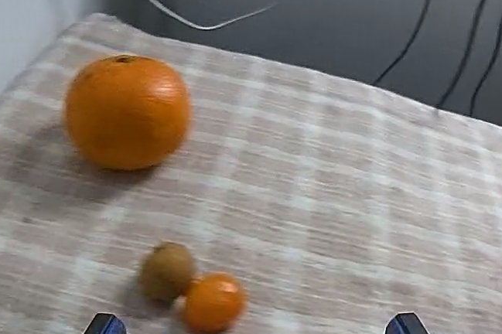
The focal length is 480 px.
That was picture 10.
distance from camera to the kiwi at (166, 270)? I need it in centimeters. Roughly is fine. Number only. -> 20
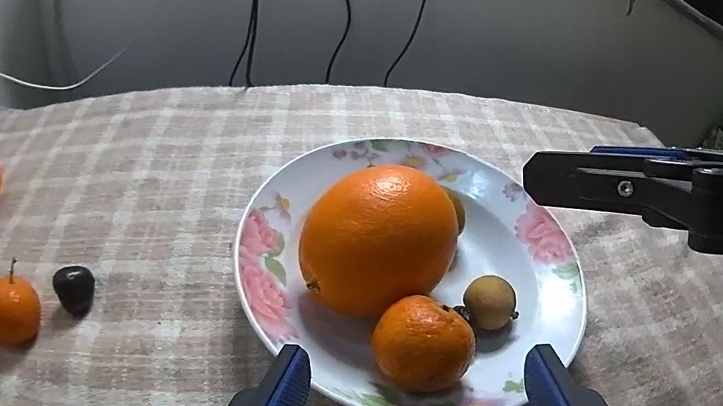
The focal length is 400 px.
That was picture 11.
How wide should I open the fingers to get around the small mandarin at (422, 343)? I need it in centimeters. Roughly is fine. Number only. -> 4
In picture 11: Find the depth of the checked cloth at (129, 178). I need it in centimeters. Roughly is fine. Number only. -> 22
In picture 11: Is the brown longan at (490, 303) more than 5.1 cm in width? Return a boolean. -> False
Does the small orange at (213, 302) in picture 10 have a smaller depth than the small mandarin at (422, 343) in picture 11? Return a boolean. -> False
